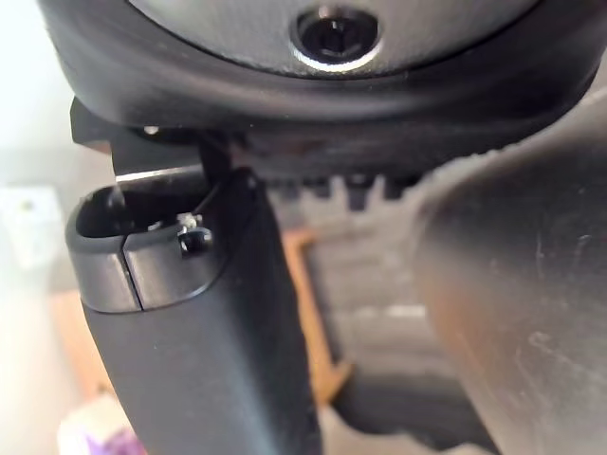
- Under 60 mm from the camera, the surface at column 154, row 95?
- yes
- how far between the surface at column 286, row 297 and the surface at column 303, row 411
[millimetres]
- ~33 mm
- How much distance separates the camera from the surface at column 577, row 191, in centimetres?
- ~9.0 cm
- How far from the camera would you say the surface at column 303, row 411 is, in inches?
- ~3.2 in
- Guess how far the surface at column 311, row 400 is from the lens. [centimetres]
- ~8.7 cm
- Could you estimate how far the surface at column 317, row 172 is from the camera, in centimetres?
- ~7.8 cm
